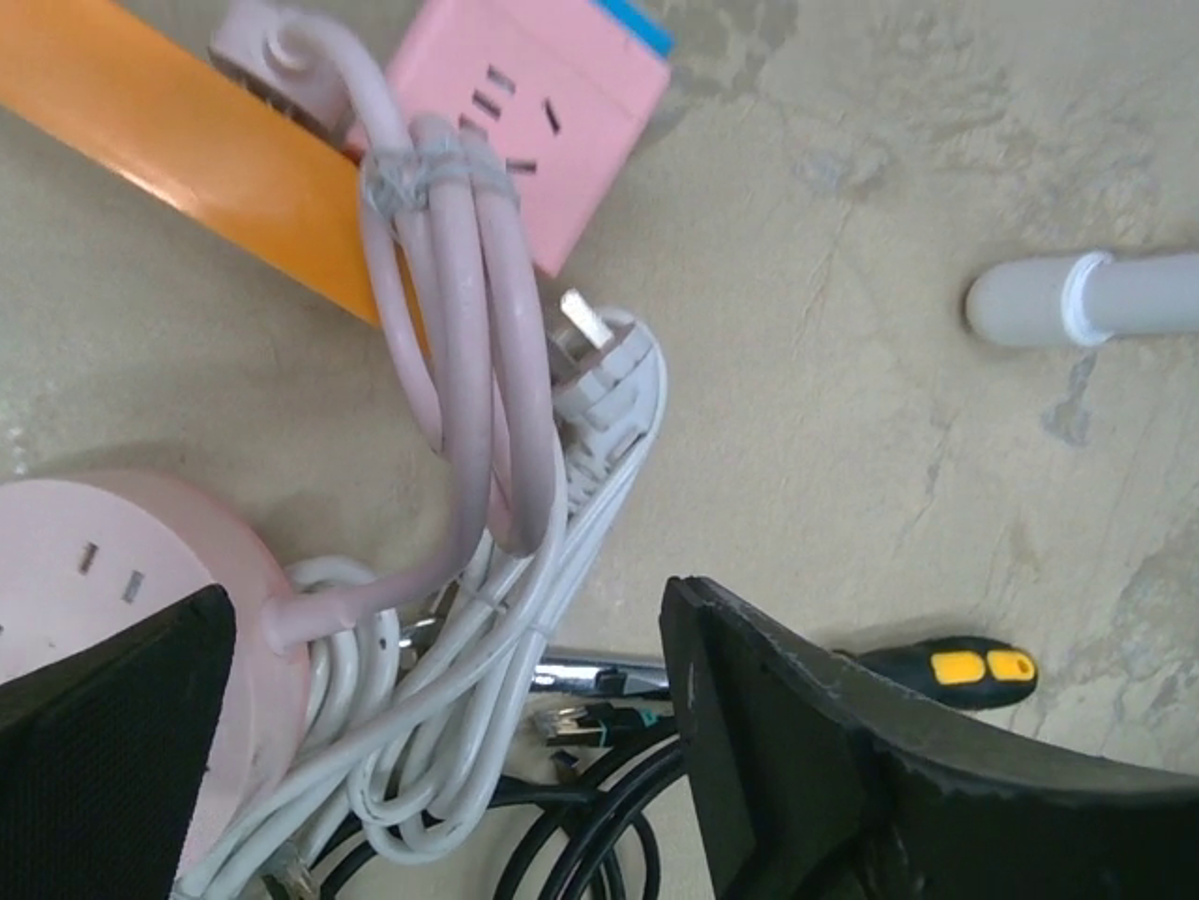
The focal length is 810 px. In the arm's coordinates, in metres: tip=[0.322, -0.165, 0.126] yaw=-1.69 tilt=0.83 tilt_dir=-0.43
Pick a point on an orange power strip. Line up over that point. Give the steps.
Orange power strip: at (62, 57)
Spot straight below the gripper: (359, 513)
Gap right in the image ≈ -0.071 m
Gap up in the image ≈ 0.102 m
Image right, in the arm's axes = (cos(yaw), sin(yaw)) = (cos(-1.69), sin(-1.69)) = (-0.119, -0.993)
Image up, in the arm's axes = (-sin(yaw), cos(yaw)) = (0.993, -0.119)
Move = gap right × image right + gap up × image up = -0.071 × (-0.119, -0.993) + 0.102 × (0.993, -0.119) = (0.110, 0.058) m
Target = tip + move = (0.322, -0.165) + (0.110, 0.058) = (0.432, -0.107) m
Length of the move = √(0.110² + 0.058²) = 0.124 m
Lined up already (within 0.02 m)? 0.124 ≥ 0.02, so no
